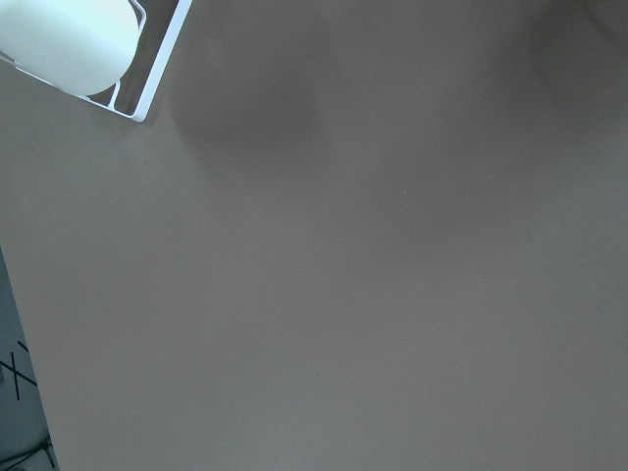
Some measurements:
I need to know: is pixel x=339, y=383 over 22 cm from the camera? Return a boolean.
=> true
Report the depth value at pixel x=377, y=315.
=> 34.2 cm from the camera.
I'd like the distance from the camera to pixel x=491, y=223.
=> 32.7 cm or so.
